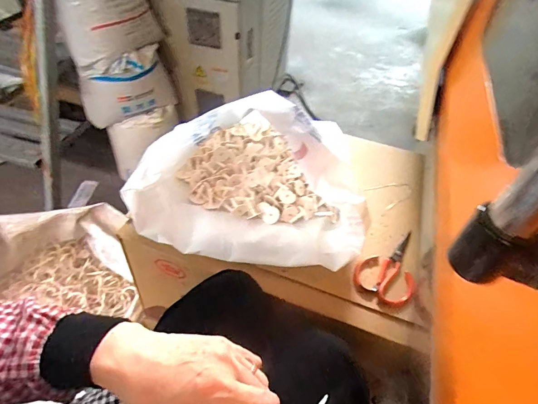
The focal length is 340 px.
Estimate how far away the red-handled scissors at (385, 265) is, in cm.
65.8
